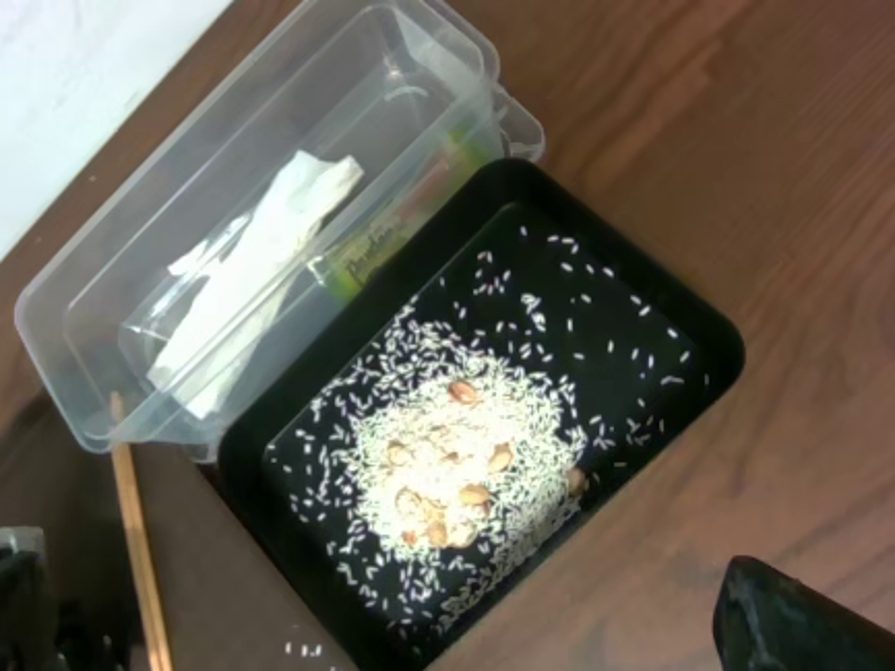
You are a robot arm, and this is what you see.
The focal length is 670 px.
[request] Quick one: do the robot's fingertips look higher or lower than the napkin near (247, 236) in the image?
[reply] The robot's fingertips are lower in the image.
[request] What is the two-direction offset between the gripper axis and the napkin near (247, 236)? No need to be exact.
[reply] You'd move 9 centimetres left and 4 centimetres down.
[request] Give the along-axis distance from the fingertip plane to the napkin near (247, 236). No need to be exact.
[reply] 40 centimetres from the fingertips.
